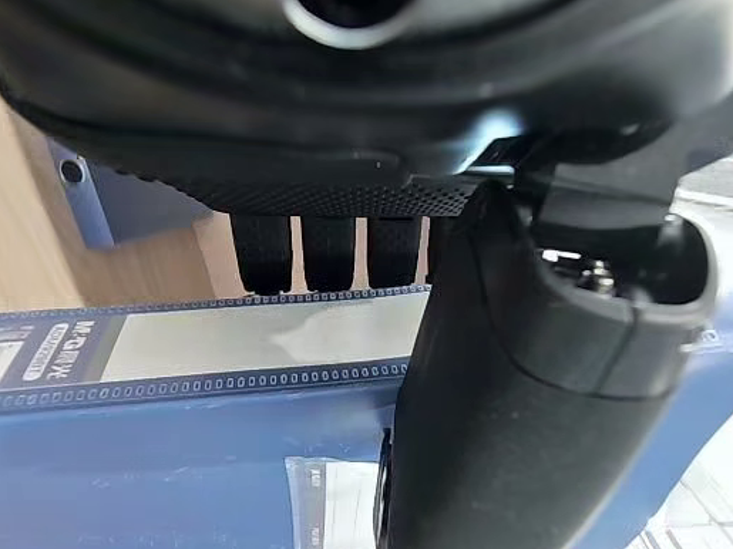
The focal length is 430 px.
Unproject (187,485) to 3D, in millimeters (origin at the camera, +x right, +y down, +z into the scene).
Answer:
(-48, 56, 114)

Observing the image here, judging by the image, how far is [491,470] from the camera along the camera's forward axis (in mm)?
67

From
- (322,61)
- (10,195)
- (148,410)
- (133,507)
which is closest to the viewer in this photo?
(322,61)

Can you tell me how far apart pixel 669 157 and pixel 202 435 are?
105 mm

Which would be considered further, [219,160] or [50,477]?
[50,477]

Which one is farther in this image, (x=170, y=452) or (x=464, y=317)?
(x=170, y=452)

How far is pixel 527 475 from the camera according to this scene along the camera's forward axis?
0.067 m

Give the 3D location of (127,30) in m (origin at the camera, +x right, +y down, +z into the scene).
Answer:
(-0.026, -0.026, 0.048)

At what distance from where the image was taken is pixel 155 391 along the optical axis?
9.6 cm

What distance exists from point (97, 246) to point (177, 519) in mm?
385

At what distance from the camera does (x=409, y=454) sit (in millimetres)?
80

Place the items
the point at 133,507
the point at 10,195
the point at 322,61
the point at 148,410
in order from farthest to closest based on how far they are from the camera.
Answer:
the point at 10,195 > the point at 133,507 > the point at 148,410 > the point at 322,61

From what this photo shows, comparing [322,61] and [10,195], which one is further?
[10,195]

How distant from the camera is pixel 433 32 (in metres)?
0.048

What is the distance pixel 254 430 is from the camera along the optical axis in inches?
3.97

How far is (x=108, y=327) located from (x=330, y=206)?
6.7cm

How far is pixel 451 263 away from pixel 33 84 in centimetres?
6.0

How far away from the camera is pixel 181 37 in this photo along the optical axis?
0.049 metres

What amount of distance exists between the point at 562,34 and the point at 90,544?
0.571ft

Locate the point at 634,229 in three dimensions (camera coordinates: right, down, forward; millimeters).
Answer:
(38, -6, 62)

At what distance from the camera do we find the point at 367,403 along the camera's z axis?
0.097m

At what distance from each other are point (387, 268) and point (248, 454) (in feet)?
0.214

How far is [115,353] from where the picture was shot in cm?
10.5
